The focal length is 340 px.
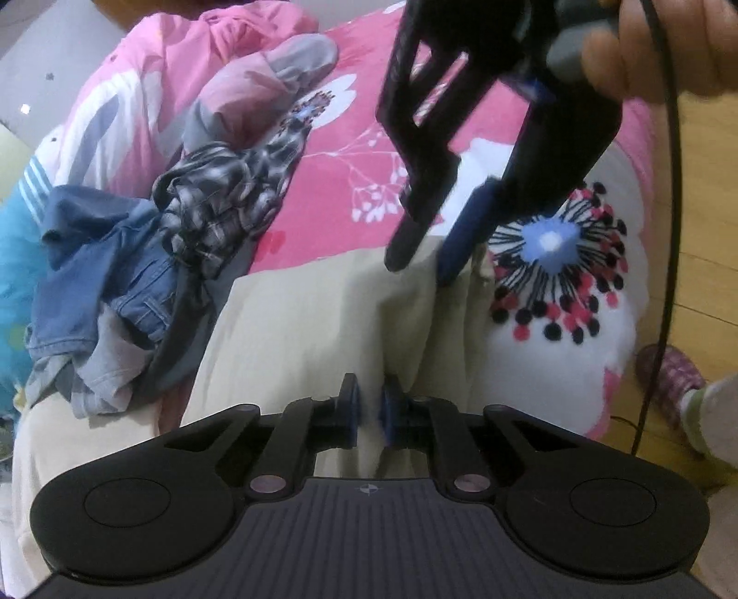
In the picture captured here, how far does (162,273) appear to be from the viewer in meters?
0.364

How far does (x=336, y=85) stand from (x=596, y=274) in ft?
1.859

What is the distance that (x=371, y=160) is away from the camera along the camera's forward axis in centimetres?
35.7

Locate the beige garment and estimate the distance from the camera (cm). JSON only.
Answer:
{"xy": [323, 322], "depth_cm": 23.2}

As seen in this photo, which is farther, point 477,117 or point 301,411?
point 477,117

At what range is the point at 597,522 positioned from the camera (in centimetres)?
4.4

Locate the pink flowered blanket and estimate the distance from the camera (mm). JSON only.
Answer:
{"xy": [351, 152], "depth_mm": 393}

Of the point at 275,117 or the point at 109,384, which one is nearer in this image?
the point at 109,384

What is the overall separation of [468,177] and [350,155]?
0.184 metres

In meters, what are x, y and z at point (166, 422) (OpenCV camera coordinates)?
(-0.226, 0.130, 0.317)

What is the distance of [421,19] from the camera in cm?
9.4

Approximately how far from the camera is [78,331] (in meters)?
0.264

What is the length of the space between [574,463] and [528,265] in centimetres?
15.5

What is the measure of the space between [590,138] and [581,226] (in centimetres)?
7.9

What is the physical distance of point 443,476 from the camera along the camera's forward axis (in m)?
0.061

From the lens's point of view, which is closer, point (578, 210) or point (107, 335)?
point (578, 210)

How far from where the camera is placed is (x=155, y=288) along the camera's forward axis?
34.6cm

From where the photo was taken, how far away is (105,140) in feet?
1.487

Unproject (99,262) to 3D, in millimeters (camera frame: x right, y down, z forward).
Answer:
(-332, -51, 324)
